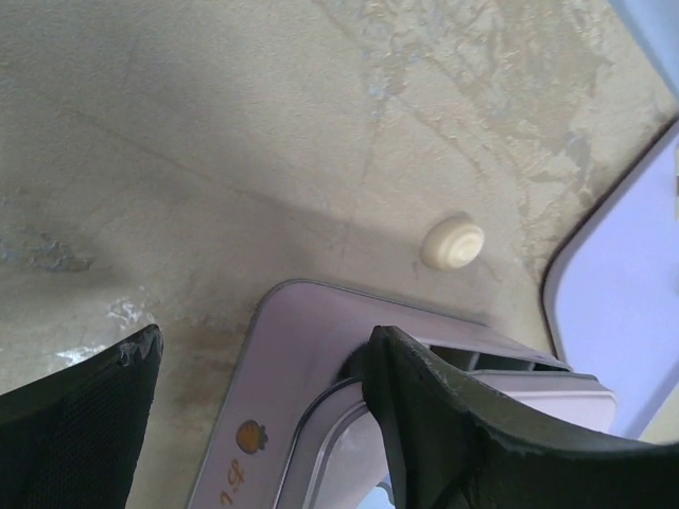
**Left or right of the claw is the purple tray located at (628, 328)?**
right

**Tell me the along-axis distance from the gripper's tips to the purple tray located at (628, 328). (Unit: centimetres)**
14.7 centimeters

